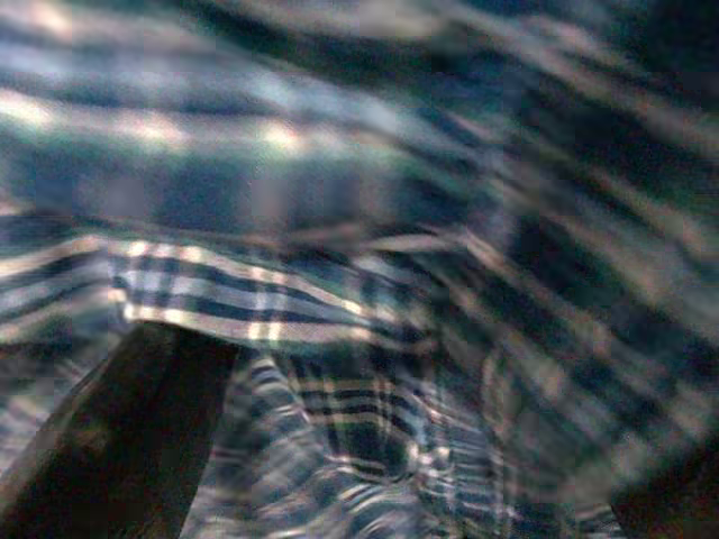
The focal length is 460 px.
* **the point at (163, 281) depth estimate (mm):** 68
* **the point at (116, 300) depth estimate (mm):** 72
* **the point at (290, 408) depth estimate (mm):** 94
